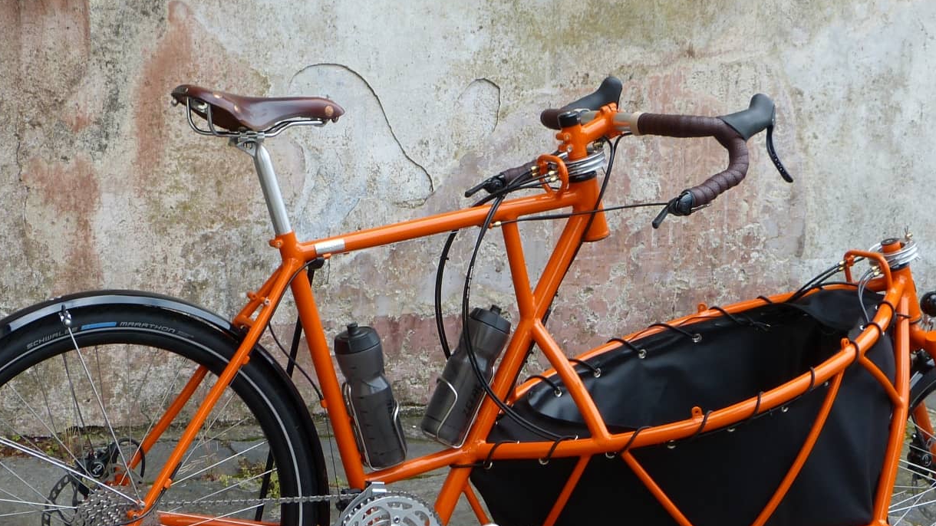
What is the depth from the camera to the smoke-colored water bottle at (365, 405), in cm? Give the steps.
Opposite edges: (352, 323), (390, 467)
Real size parallel to the image plane ≈ 30.0 cm
Size in pixels = √((390 − 352)² + (467 − 323)²) = 149 px
Focal length ≈ 1510 px
Depth = focal length × real size ÷ size in pixels = 1510 × 30.0 ÷ 149 = 304.0 cm
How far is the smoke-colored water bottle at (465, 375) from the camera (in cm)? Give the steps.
Opposite edges: (498, 306), (438, 440)
Real size parallel to the image plane ≈ 30.5 cm
Size in pixels = √((498 − 438)² + (440 − 306)²) = 147 px
Depth = focal length × real size ÷ size in pixels = 1510 × 30.5 ÷ 147 = 313.3 cm
